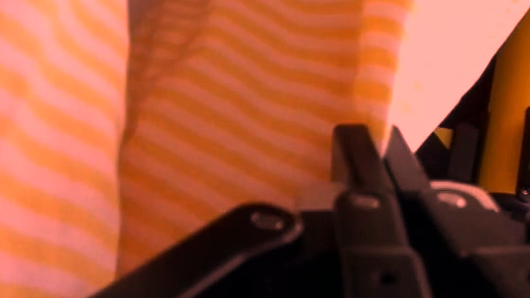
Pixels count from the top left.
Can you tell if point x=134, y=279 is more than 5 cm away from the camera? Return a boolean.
true

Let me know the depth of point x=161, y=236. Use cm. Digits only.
16.5

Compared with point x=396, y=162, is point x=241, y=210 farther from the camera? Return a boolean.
false

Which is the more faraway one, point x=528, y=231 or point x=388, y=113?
point x=388, y=113

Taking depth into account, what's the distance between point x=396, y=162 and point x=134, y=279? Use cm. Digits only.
6.6

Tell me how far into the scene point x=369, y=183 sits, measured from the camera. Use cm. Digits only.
13.7

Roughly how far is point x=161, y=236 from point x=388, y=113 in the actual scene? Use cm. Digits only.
6.0

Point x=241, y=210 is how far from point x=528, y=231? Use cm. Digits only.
5.0

